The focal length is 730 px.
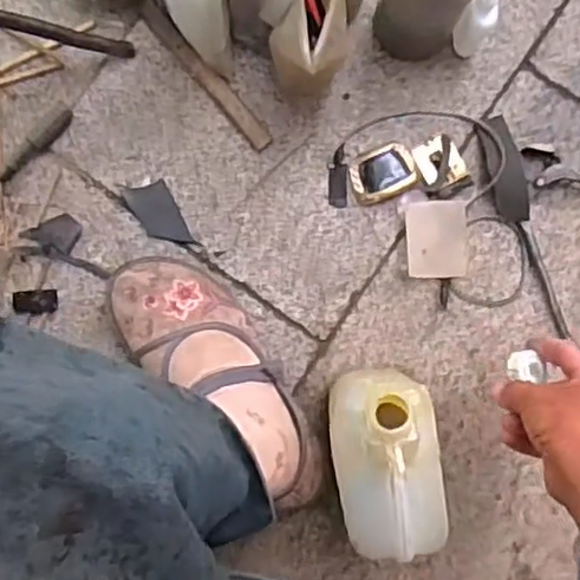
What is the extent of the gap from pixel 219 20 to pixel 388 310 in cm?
27.7

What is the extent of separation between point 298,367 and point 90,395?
1.001ft

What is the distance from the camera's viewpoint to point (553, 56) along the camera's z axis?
2.085ft

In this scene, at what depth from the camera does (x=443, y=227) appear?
618 mm

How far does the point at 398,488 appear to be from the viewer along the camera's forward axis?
0.448m

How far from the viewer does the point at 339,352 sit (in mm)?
630

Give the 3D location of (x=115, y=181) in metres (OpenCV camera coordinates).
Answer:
(-0.155, -0.096, 0.631)

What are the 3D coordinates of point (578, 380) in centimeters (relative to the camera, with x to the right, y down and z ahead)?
(19.2, 6.0, 49.5)

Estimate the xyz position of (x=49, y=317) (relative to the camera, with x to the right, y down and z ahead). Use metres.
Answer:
(-0.211, 0.023, 0.627)

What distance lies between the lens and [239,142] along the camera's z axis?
0.632 m

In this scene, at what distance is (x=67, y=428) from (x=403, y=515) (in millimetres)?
230

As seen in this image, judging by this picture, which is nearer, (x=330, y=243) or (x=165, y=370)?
(x=165, y=370)

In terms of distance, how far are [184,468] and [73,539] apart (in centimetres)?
6.6

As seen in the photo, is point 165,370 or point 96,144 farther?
point 96,144

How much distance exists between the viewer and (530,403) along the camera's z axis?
0.493 metres

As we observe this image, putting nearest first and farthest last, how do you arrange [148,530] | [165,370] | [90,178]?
1. [148,530]
2. [165,370]
3. [90,178]

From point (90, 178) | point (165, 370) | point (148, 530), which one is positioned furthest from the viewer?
point (90, 178)

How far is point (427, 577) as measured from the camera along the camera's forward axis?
626 millimetres

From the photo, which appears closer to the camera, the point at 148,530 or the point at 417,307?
the point at 148,530

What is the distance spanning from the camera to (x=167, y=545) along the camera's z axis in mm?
338

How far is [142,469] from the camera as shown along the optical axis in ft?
1.070

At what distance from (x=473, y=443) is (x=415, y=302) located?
0.422ft

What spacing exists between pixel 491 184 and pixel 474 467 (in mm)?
239
